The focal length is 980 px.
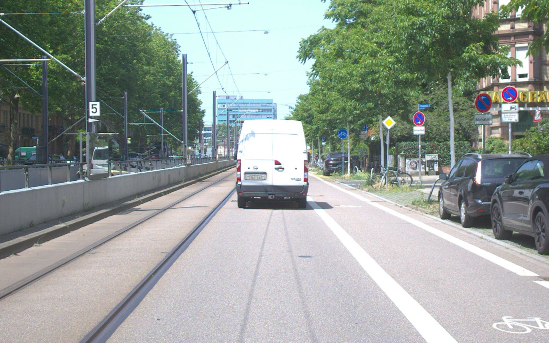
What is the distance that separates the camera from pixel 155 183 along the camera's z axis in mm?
36247

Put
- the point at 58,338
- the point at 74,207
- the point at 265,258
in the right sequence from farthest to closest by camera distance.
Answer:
1. the point at 74,207
2. the point at 265,258
3. the point at 58,338

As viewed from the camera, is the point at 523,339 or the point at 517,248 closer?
the point at 523,339

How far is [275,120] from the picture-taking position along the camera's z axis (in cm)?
2674

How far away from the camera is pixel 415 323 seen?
30.1ft

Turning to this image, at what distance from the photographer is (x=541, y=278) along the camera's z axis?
1264cm

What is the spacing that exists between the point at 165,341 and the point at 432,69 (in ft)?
63.2

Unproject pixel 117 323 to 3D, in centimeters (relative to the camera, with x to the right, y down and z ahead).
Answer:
(-144, 143, 909)

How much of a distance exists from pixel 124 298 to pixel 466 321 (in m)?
3.58

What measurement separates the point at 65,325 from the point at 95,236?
973cm

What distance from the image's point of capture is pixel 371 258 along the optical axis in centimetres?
1471

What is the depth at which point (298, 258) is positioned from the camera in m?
14.6

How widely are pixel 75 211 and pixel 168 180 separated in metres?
18.6

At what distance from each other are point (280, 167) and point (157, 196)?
7.18 meters

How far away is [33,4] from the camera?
61.9m

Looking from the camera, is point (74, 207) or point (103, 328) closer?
point (103, 328)

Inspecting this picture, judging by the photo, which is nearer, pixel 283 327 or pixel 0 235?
pixel 283 327

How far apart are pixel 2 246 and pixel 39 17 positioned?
164 feet

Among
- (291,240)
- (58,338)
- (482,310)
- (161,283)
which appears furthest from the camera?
(291,240)

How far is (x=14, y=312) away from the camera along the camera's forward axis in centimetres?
951

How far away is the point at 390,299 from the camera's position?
34.5 ft

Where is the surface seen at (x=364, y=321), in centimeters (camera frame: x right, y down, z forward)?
(85, 141, 907)

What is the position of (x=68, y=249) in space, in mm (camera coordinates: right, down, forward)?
(-3306, 1317, 15863)
